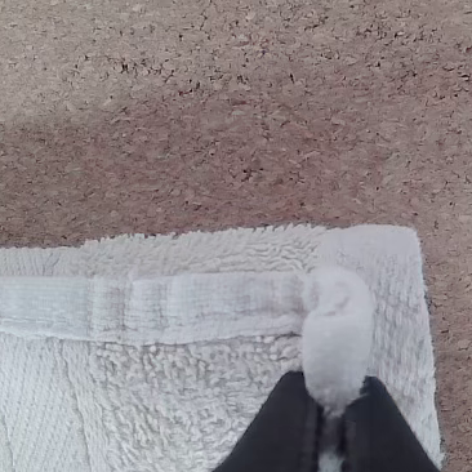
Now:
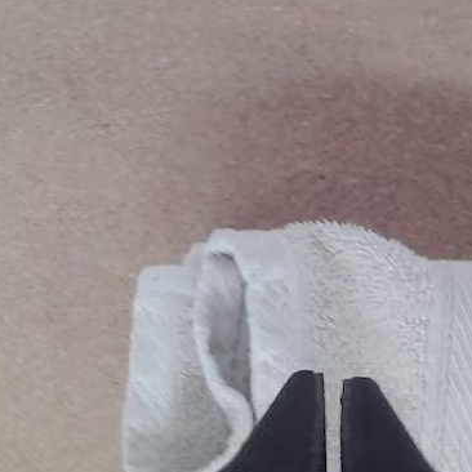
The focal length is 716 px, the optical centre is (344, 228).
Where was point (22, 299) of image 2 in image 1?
out of view
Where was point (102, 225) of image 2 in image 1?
out of view
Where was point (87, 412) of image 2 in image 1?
out of view
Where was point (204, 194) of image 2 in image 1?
out of view
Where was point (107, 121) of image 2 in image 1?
out of view
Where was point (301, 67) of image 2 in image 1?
out of view
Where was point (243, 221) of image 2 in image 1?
out of view
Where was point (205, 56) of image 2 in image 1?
out of view
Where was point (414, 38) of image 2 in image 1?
out of view
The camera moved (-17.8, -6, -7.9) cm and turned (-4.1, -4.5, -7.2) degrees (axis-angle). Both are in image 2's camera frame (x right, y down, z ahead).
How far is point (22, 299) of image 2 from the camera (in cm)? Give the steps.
Same point in image 1: out of view, so can't triangulate
Estimated depth ≈ 24.3 cm
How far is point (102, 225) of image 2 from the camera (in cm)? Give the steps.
Same point in image 1: out of view, so can't triangulate
Estimated depth ≈ 23.9 cm
